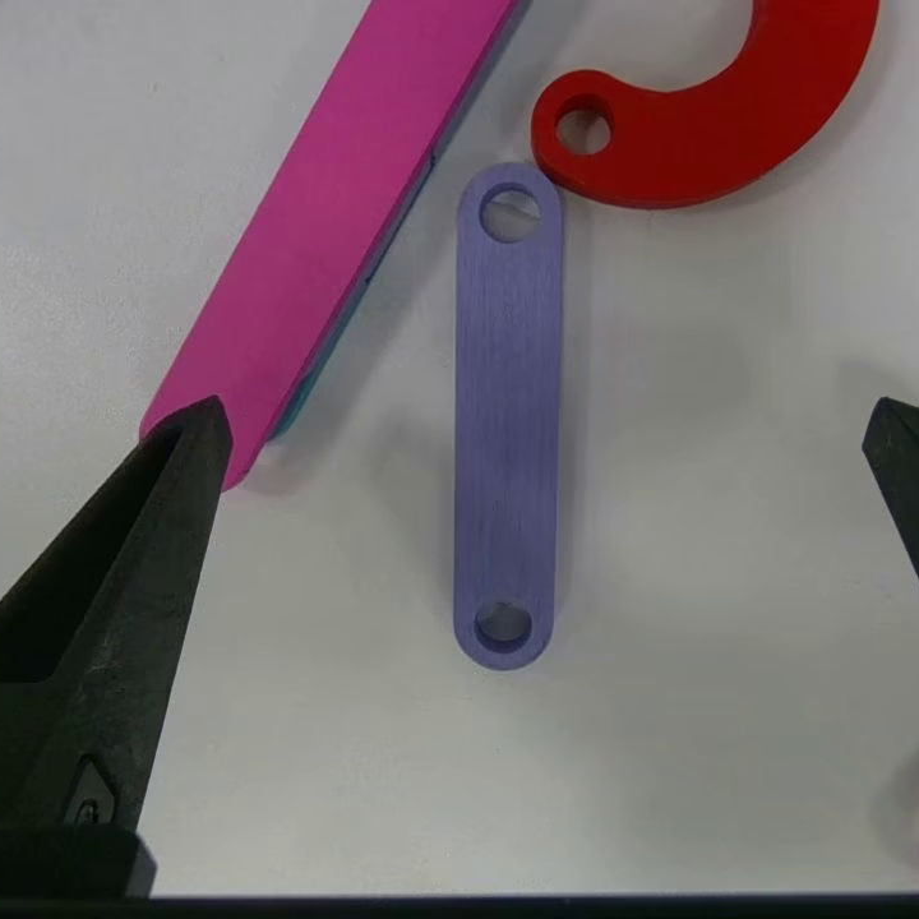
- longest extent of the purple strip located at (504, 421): 9cm
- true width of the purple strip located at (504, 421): 2cm
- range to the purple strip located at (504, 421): 15cm
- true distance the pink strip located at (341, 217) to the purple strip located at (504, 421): 4cm
